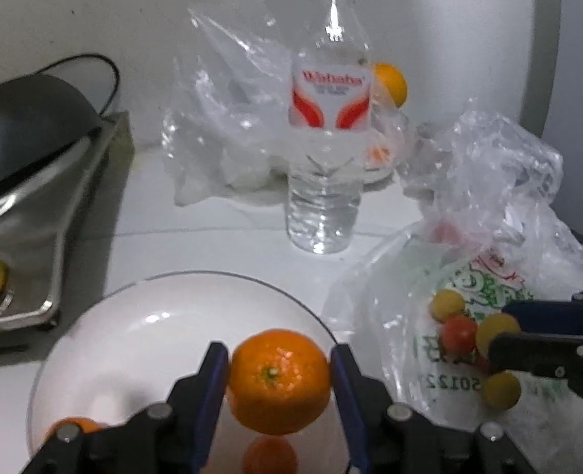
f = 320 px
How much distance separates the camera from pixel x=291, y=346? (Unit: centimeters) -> approximately 11.1 centimeters
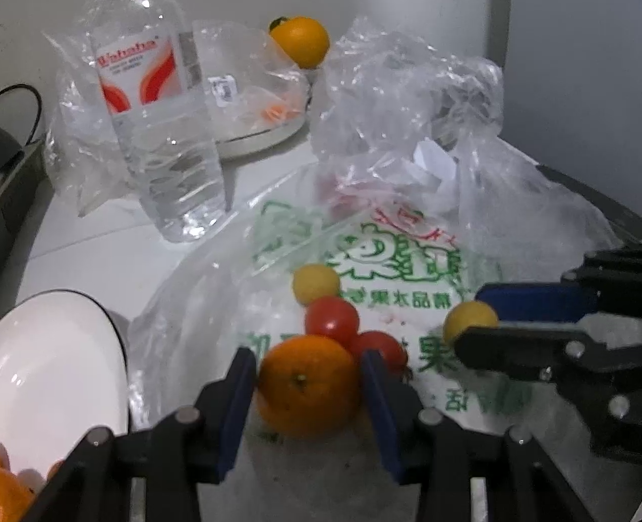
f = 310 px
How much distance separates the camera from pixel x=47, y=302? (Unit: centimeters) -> approximately 14.1 centimeters
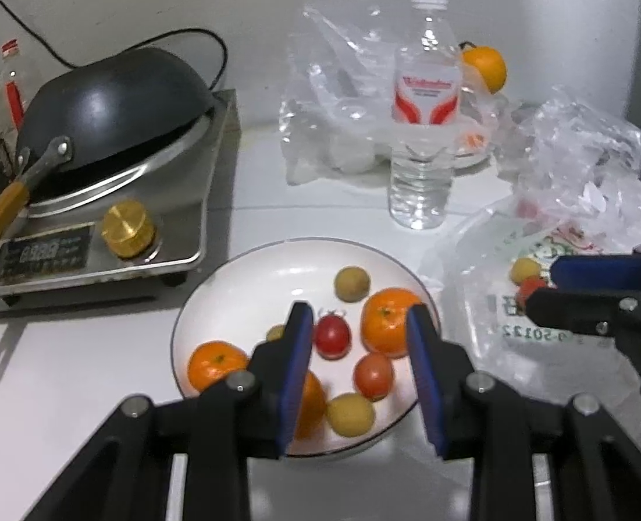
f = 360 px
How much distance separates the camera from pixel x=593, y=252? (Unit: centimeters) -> approximately 26.9 centimeters
